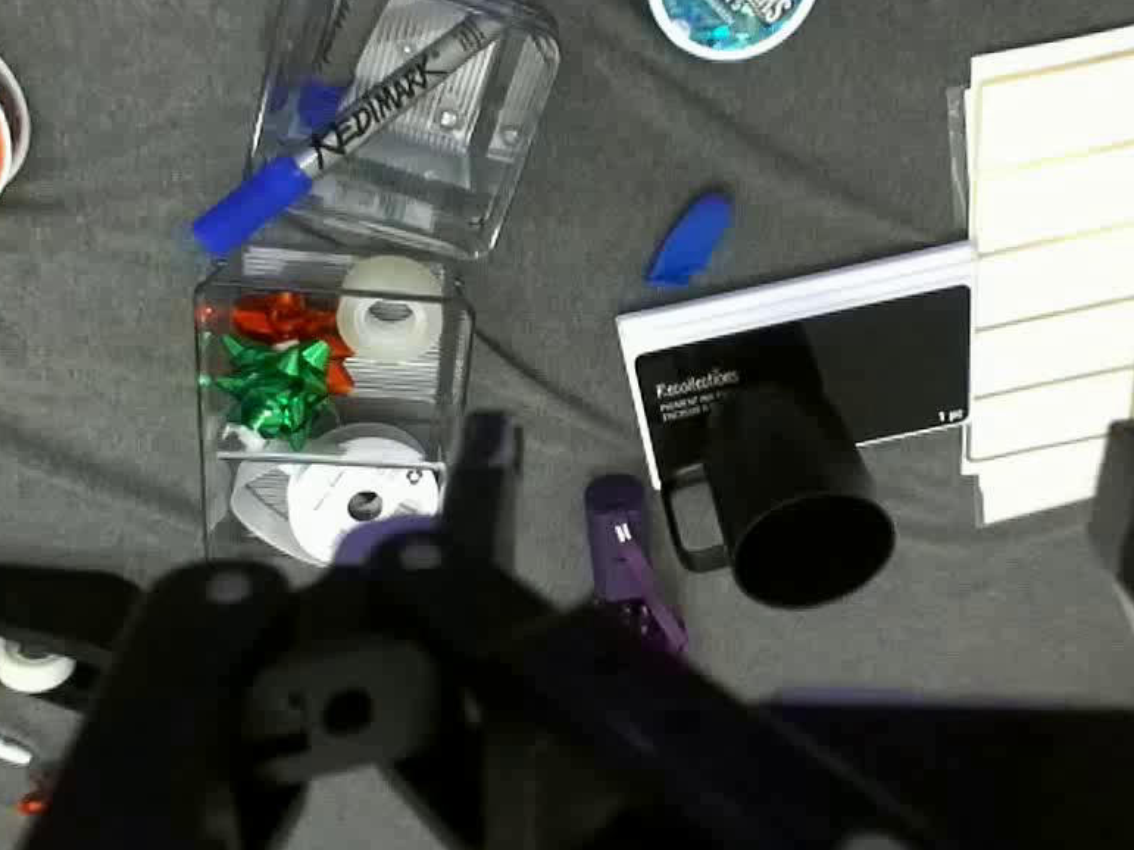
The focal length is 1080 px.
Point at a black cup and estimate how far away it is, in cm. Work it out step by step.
Location: (803, 549)
Edges: (719, 404), (817, 605)
Apparent size = √((817 − 719)² + (605 − 404)²) = 224 px
Physical size ≈ 11.7 cm
Depth = focal length × physical size / apparent size = 1080 × 11.7 / 224 = 56.4 cm
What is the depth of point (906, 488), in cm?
68.6
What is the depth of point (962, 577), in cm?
74.0
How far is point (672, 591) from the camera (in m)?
0.716
